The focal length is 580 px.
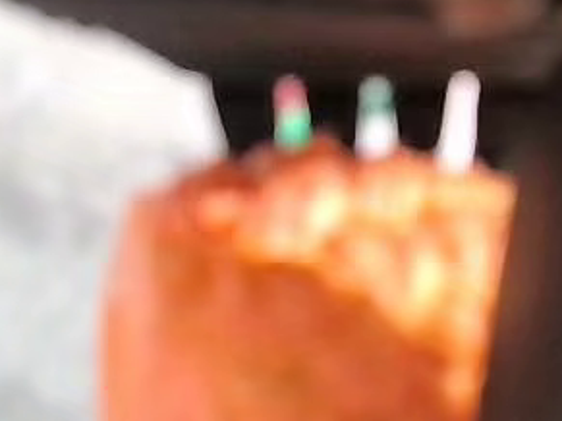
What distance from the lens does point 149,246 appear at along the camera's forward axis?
100 millimetres

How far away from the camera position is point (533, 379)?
0.06 meters

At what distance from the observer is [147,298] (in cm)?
9.8

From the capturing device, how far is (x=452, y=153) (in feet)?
0.35

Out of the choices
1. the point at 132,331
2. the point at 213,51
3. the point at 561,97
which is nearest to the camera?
the point at 561,97

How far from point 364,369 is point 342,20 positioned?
47mm

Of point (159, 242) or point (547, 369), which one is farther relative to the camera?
point (159, 242)

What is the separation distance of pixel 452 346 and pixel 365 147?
0.04 metres

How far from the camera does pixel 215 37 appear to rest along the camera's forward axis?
0.07 meters

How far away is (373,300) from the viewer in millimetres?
86

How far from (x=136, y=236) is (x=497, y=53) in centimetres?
6.6

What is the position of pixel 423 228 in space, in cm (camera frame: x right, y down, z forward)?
(2.3, 0.3, 9.3)

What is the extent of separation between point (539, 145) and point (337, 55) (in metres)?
0.03

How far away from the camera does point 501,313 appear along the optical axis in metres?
0.06

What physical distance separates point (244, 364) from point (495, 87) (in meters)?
0.05

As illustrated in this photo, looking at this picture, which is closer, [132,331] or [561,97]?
[561,97]

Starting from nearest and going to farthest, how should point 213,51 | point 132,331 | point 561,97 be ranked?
point 561,97 < point 213,51 < point 132,331

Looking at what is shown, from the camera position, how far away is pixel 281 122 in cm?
11.4

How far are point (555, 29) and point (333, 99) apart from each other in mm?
54

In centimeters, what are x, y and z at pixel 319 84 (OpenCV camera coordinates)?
(0.6, -1.8, 8.8)

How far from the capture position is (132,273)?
10.2cm

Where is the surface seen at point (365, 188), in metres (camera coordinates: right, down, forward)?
(0.015, -0.004, 0.101)

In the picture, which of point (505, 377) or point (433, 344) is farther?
point (433, 344)
